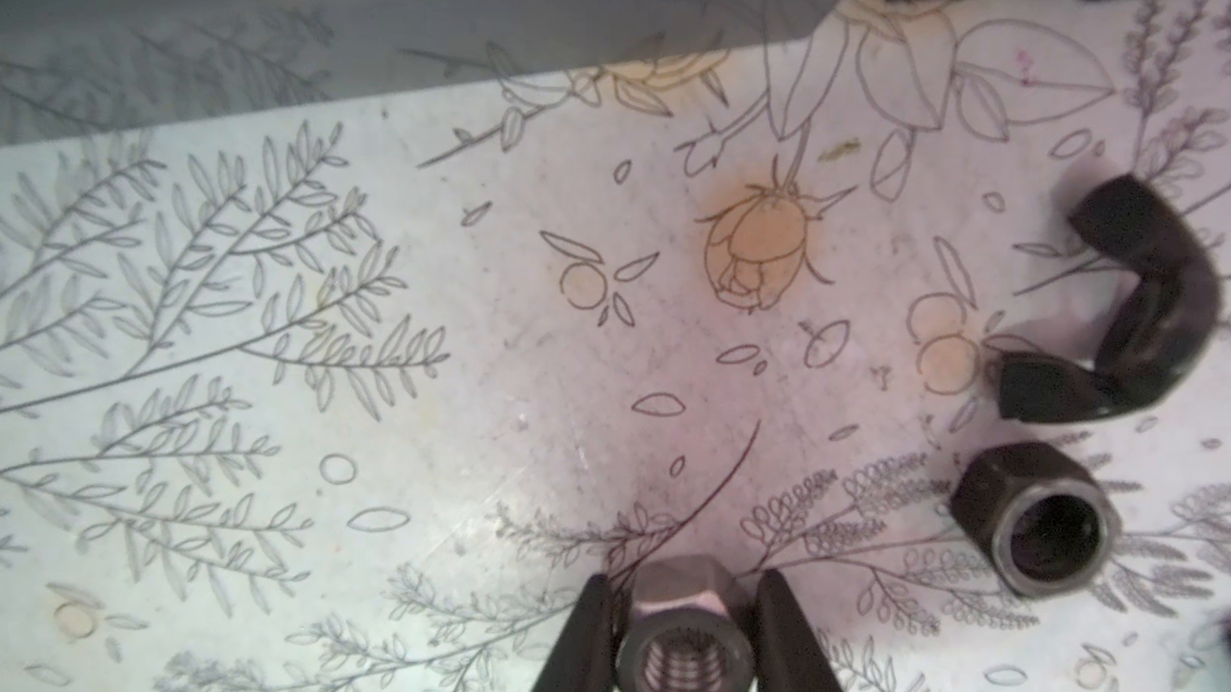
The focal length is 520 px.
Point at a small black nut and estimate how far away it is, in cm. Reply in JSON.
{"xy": [1034, 511], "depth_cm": 8.7}
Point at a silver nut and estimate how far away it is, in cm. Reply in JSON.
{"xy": [683, 664], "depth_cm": 9.2}
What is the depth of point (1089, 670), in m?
0.10
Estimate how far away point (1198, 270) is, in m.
0.07
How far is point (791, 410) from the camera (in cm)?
9.1
